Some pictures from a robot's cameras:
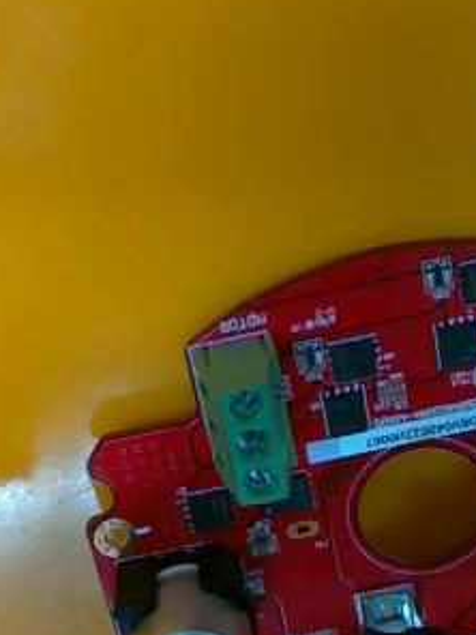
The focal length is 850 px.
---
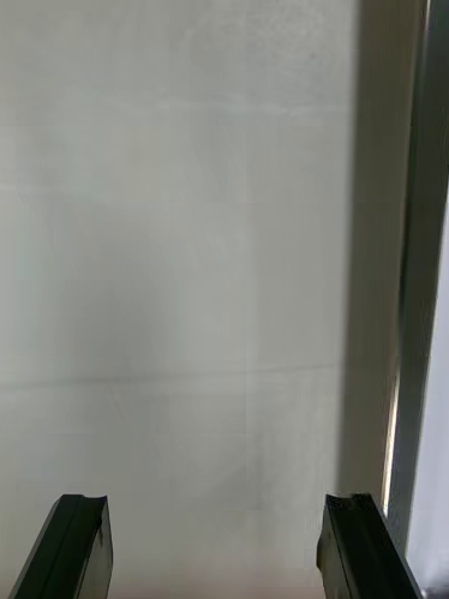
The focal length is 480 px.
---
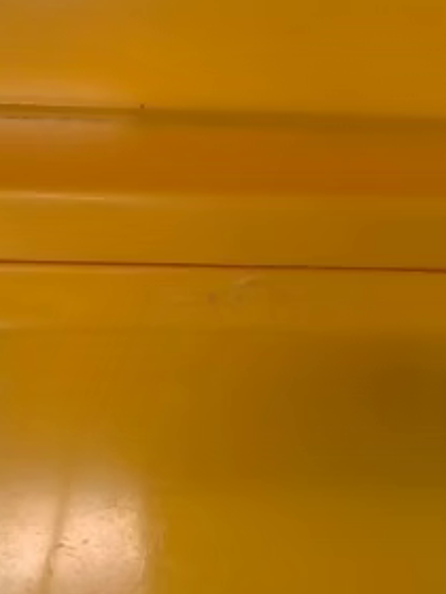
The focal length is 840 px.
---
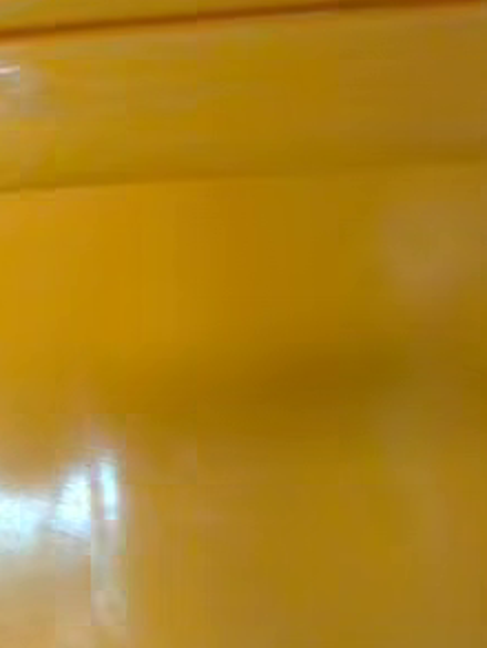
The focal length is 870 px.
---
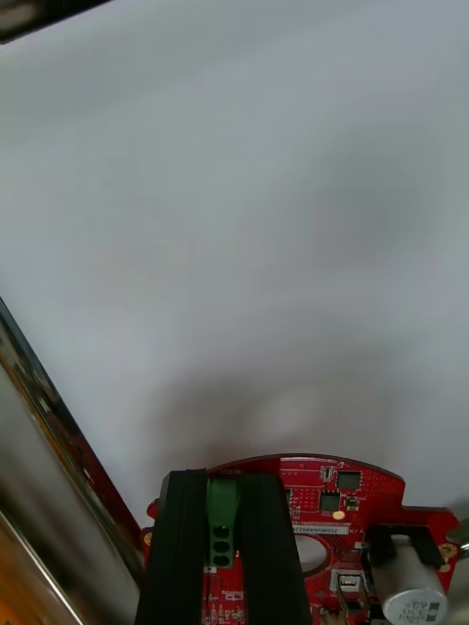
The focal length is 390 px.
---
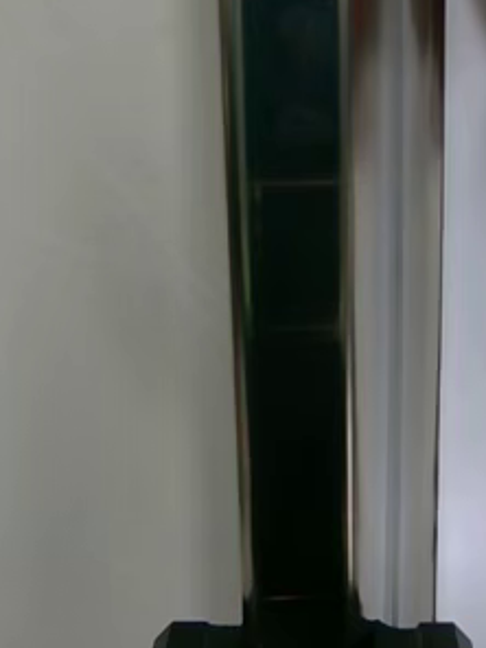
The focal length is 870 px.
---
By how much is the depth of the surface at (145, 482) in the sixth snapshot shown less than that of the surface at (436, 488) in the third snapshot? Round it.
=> 13cm
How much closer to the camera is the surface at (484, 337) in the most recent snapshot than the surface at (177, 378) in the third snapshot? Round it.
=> 13cm
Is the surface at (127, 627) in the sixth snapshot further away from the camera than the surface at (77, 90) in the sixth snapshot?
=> Yep
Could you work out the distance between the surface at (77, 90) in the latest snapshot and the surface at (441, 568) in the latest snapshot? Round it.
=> Around 9cm
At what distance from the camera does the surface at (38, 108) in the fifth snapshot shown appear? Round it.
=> Around 10cm
